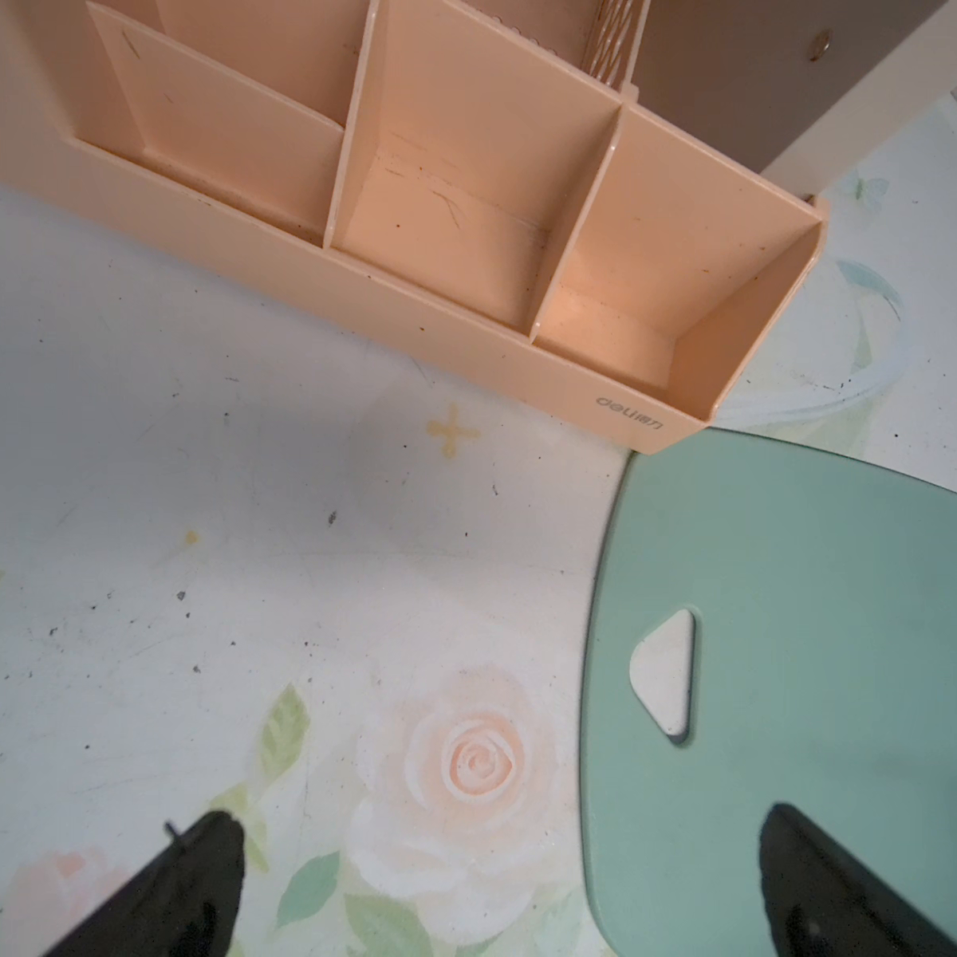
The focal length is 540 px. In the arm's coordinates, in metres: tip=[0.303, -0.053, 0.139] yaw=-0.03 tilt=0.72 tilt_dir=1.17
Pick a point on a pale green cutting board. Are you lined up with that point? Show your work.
Pale green cutting board: pixel (875, 596)
Where the gripper would land, going straight down: (405, 693)
Error right in the picture ~ 0.256 m
Error up in the picture ~ 0.037 m
Picture right, in the arm's axes = (cos(yaw), sin(yaw)) = (cos(-0.03), sin(-0.03)) = (1.000, -0.030)
Picture up, in the arm's axes = (-sin(yaw), cos(yaw)) = (0.030, 1.000)
Move = error right * picture right + error up * picture up = 0.256 * (1.000, -0.030) + 0.037 * (0.030, 1.000) = (0.257, 0.029) m
Target = tip + move = (0.303, -0.053) + (0.257, 0.029) = (0.560, -0.024) m
Distance to move = sqrt(0.257**2 + 0.029**2) = 0.259 m
Lined up (within 0.02 m)? 0.259 >= 0.02, so no
